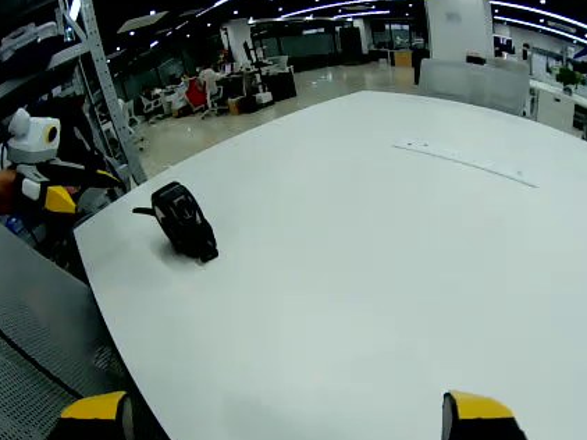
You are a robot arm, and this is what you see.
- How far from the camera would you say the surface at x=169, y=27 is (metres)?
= 4.91
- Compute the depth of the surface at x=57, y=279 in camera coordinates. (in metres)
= 0.29
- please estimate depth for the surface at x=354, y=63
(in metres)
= 5.81
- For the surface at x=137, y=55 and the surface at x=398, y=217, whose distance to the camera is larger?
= surface at x=137, y=55
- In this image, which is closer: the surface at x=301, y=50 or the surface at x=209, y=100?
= surface at x=209, y=100
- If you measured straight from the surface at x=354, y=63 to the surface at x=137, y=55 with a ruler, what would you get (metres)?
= 4.65
